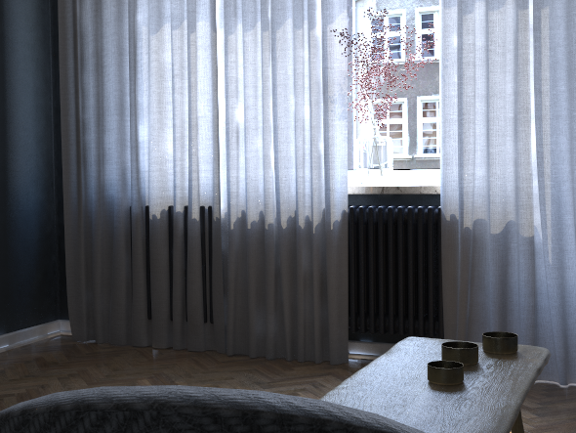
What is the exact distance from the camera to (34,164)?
15.5 feet

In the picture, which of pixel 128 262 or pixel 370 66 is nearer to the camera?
pixel 370 66

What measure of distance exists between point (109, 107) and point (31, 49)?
59 centimetres

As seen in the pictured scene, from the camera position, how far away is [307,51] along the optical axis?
4.08 meters

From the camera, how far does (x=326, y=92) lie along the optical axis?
4021mm

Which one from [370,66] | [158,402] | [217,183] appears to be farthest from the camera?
[217,183]

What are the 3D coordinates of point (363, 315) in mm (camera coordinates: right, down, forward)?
(352, 461, 4084)

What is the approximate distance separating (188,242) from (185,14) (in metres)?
1.16

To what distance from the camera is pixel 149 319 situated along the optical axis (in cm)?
452

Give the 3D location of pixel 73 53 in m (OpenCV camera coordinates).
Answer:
(-1.15, -0.87, 4.58)

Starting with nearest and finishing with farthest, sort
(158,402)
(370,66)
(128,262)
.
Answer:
(158,402), (370,66), (128,262)

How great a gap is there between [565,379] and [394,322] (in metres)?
0.78

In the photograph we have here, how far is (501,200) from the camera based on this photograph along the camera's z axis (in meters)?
3.77

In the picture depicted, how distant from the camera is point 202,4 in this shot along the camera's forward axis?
4.32 m

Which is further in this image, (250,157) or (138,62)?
(138,62)

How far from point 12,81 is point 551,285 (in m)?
2.88

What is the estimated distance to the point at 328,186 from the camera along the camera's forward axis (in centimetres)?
404

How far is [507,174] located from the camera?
3.78 metres

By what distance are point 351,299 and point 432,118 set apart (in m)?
0.98

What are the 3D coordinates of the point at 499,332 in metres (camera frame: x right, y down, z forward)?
(0.44, 0.24, 1.85)

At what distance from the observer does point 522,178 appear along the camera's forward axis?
3.72m

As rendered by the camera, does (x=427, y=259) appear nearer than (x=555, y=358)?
No

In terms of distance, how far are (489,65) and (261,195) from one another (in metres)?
1.23
